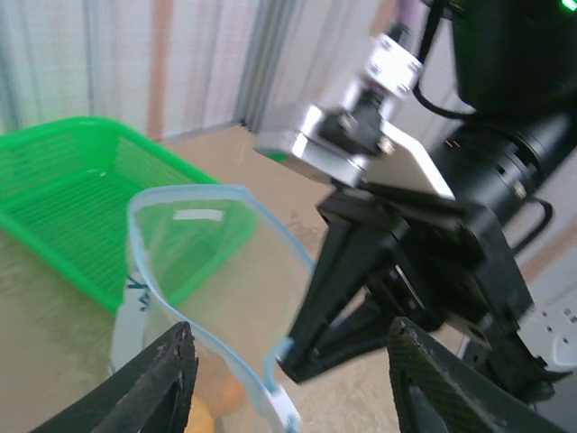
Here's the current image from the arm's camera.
So how far away from us is the slider at (285, 410) in this picture?
A. 32.0cm
B. 16.4cm
B
Tell me how far it is between the slider at (285, 410) and the spot at (142, 391).
A. 6.1cm
B. 11.9cm
B
Is the gap between the camera and the spot at (563, 152) smaller than 28cm?
A. No
B. Yes
B
Check if the spot at (142, 391) is closer to camera than the spot at (382, 168).
A. Yes
B. No
A
Quick one: the spot at (186, 336) nearer the lens than the spot at (251, 323)?
A. Yes
B. No
A
